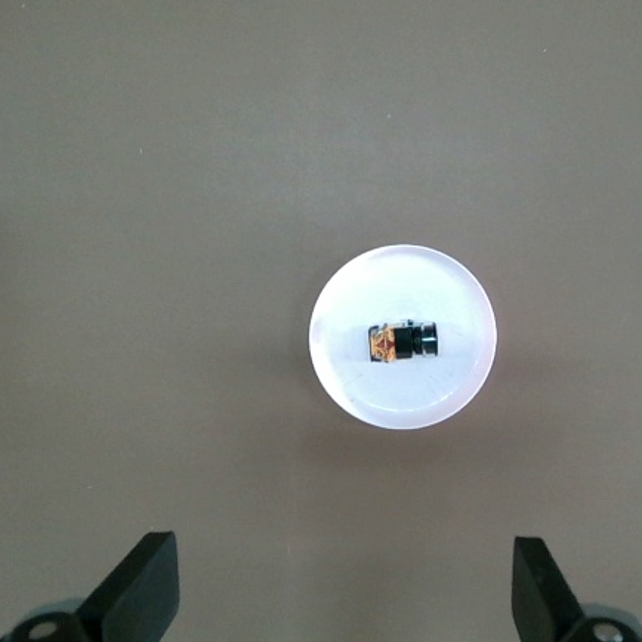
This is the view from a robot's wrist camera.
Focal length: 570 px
Is the pink plate at (403, 392) less than 100cm from the gripper's fingertips? Write 1 for yes and 0 for no.
Answer: 1
side-to-side offset of the orange switch at (403, 342) from fingertips
Answer: right by 2.9cm
camera to the orange switch at (403, 342) distance pls
Answer: roughly 55.8cm
